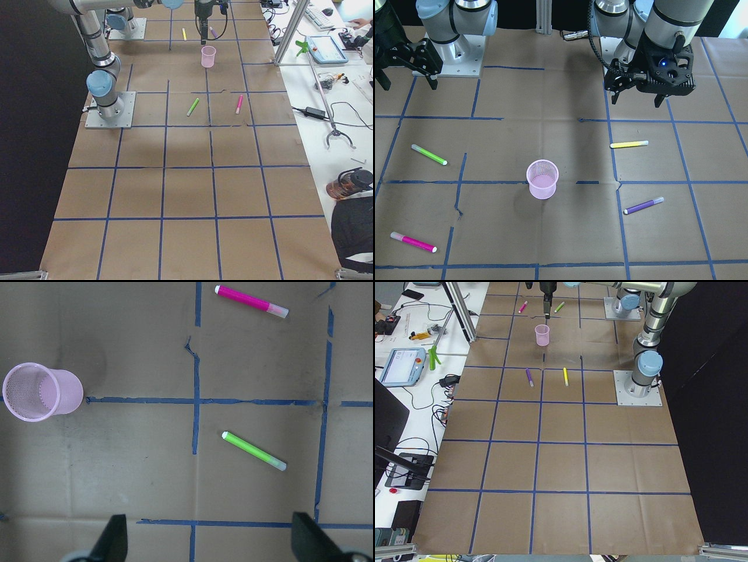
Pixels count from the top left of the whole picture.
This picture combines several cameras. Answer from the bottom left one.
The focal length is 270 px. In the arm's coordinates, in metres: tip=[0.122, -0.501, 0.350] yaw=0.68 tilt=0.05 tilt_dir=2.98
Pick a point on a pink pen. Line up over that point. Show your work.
Pink pen: pixel (250, 301)
Spot straight below the gripper: (200, 441)
Error right in the picture: about 0.090 m
Error up in the picture: about 0.250 m
Picture right, in the arm's axes = (cos(yaw), sin(yaw)) = (cos(0.68), sin(0.68)) = (0.778, 0.629)
Picture up, in the arm's axes = (-sin(yaw), cos(yaw)) = (-0.629, 0.778)
Move = error right * picture right + error up * picture up = 0.090 * (0.778, 0.629) + 0.250 * (-0.629, 0.778) = (-0.087, 0.251) m
New position = tip + move = (0.122, -0.501) + (-0.087, 0.251) = (0.035, -0.250) m
Length of the move = sqrt((-0.087)^2 + 0.251^2) = 0.266 m
Lined up before moving (within 0.02 m)? 0.266 >= 0.02, so no
